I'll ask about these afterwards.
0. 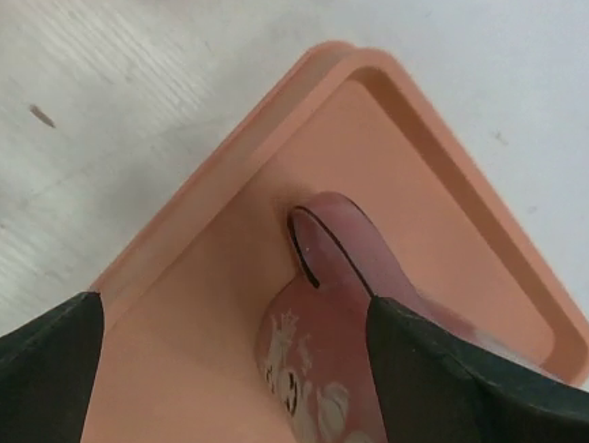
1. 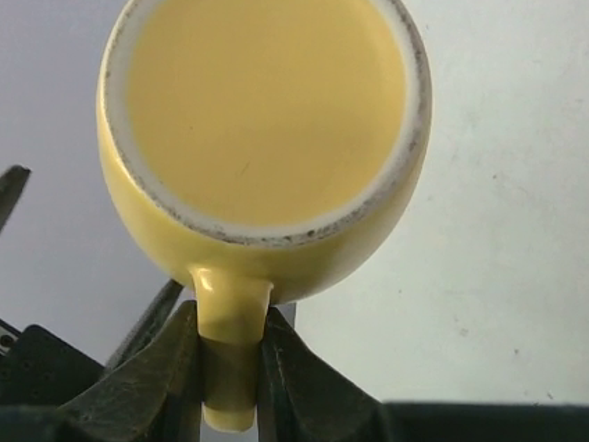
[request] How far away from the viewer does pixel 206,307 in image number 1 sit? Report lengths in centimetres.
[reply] 10.9 centimetres
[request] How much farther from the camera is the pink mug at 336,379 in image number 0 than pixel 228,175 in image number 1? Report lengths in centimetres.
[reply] 8.9 centimetres
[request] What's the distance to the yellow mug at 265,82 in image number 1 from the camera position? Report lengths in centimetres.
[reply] 9.9 centimetres
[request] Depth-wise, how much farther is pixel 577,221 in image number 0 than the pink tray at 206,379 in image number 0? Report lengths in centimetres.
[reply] 6.8 centimetres
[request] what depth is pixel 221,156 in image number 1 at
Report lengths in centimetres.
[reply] 9.6 centimetres
